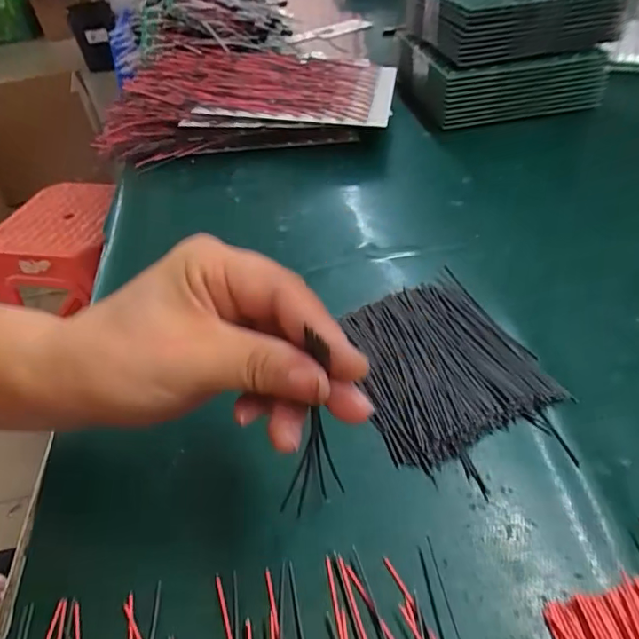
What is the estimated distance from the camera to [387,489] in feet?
0.88

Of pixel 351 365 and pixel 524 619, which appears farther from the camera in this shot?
pixel 524 619

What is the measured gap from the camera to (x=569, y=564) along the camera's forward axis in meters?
0.23

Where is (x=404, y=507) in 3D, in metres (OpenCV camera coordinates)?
(0.044, 0.097, 0.261)

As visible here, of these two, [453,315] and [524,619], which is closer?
[524,619]

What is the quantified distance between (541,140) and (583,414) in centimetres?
43.4

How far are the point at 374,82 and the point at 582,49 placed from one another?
24.4 cm

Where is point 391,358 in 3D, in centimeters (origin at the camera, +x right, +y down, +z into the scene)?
(4.5, 2.5, 31.7)

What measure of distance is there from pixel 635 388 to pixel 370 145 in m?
0.41

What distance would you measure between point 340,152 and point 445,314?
0.32 metres

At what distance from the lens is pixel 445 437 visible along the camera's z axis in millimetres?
275

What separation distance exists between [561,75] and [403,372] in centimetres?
46.4

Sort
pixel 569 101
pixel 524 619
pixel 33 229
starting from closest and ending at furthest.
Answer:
pixel 524 619, pixel 569 101, pixel 33 229

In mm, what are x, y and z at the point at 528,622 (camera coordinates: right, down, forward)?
(89, 130, 216)

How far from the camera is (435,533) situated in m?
0.25

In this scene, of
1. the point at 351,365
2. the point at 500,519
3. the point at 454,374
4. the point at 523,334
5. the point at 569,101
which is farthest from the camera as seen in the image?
the point at 569,101

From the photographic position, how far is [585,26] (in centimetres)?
55.3

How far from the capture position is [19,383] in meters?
0.21

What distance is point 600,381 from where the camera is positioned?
30.4cm

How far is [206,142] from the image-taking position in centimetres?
58.6

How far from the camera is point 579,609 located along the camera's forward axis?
212 millimetres

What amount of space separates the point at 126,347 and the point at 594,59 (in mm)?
614
